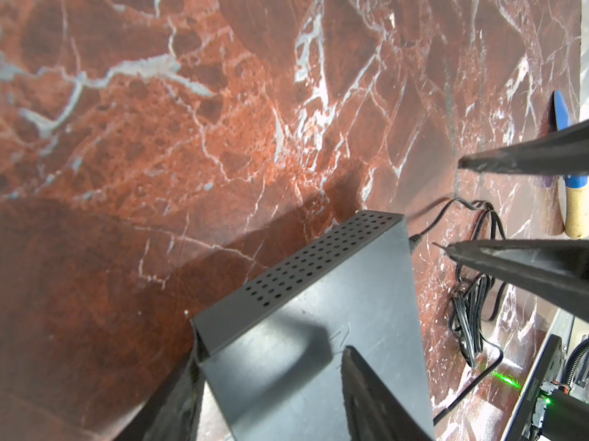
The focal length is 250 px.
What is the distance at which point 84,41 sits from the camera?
0.064 m

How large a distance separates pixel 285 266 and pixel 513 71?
0.269 meters

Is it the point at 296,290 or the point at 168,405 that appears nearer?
the point at 168,405

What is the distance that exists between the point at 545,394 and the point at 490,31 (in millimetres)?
438

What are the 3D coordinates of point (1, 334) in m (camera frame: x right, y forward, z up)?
(-0.080, 0.060, -0.029)

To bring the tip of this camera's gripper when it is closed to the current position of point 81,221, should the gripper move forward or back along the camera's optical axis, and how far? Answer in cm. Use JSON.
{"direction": "back", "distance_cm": 2.5}

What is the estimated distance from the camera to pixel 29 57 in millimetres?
58

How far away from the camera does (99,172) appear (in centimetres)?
7.0

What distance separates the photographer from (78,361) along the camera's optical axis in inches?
2.82

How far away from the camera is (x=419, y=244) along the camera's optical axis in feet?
0.580

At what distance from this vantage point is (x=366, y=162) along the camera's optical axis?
137 millimetres

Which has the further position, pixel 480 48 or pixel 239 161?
pixel 480 48

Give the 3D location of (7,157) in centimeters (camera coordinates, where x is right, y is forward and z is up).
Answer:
(-7.5, 5.8, 1.6)

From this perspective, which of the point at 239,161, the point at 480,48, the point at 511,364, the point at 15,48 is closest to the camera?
the point at 15,48

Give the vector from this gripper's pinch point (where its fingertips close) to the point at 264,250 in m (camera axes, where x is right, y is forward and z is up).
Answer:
(-0.004, 0.013, 0.038)

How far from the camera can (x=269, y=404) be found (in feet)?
0.278

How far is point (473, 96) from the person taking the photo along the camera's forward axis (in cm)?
19.7

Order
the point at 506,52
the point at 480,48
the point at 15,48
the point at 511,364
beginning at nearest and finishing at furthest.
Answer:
the point at 15,48
the point at 480,48
the point at 506,52
the point at 511,364

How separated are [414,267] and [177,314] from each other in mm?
153

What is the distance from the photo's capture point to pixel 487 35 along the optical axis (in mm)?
197

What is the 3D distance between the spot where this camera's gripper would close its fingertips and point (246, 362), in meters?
0.019

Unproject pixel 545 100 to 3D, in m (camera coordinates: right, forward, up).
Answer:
(0.262, 0.286, 0.118)

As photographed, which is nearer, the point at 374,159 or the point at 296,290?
the point at 296,290

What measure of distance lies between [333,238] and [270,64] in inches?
2.85

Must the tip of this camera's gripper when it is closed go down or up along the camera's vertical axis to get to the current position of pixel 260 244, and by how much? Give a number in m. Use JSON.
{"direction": "up", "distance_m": 0.041}

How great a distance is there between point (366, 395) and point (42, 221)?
102mm

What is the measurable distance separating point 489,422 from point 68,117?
451 mm
